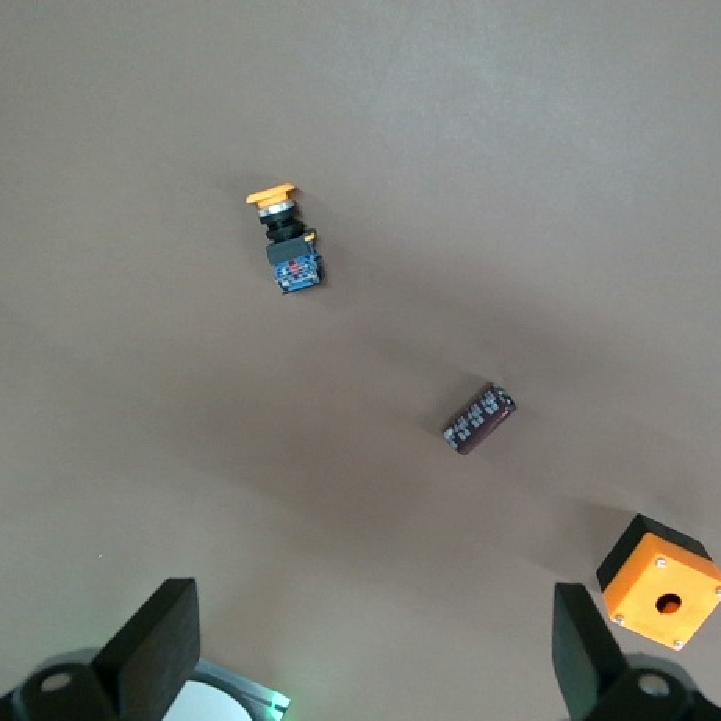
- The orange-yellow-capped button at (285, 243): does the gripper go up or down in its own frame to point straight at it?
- Up.
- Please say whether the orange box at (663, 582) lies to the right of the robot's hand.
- Yes.
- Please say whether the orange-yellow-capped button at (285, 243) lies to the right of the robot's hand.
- No.
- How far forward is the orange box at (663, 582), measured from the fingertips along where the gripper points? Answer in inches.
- 12.7 inches.
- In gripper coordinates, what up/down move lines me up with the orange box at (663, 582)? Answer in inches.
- Down by 5.9 inches.
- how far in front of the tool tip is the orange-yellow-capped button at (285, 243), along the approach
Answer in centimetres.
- 32.1 centimetres.
